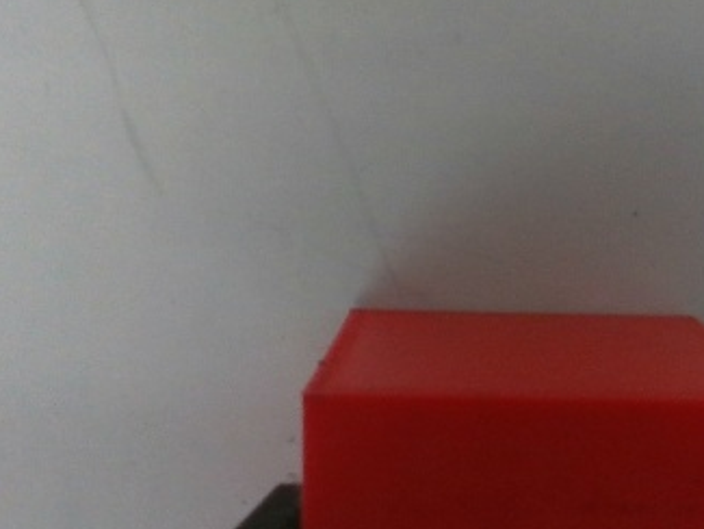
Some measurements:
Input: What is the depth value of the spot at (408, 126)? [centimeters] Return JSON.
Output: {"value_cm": 13.9}
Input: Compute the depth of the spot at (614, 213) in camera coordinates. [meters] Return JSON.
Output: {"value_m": 0.138}
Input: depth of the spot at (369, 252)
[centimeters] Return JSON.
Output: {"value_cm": 14.1}
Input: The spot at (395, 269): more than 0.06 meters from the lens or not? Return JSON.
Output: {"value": true}
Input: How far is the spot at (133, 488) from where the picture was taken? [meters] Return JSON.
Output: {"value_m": 0.148}
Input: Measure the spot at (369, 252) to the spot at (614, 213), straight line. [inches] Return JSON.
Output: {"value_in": 1.4}
